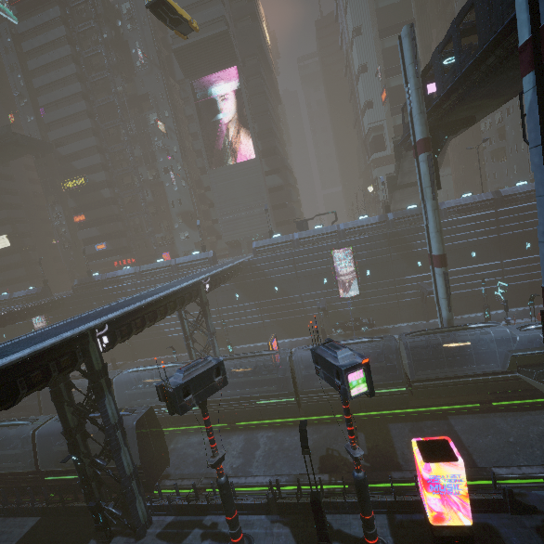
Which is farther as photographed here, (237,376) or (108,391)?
(237,376)

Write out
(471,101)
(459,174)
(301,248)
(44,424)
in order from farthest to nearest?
(459,174) → (301,248) → (44,424) → (471,101)

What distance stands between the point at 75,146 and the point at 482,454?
67777 mm

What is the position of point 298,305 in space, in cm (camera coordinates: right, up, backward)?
(357, -461, -4013)

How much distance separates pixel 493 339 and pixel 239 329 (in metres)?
29.3

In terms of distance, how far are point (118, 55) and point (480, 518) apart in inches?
2902

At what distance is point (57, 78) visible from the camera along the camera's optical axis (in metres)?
51.5

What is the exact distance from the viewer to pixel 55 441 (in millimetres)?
20481

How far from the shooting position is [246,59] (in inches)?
1975

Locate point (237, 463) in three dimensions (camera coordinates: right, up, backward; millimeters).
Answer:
(-2526, -13919, -21451)

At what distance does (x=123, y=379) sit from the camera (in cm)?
2787

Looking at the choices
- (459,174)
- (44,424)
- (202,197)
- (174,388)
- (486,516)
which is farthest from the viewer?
(459,174)

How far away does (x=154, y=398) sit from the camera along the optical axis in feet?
87.7

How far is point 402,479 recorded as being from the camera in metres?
16.6

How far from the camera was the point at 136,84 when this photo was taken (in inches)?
2055

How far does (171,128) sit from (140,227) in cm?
1878

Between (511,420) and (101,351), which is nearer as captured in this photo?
(101,351)

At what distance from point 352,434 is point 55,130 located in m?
66.7

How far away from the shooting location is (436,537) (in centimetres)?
1205

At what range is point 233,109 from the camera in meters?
66.8

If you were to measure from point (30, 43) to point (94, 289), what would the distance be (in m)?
44.6

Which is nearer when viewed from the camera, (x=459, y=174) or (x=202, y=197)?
(x=202, y=197)

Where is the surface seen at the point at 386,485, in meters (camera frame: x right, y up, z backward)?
(6.60, -12.27, -17.01)
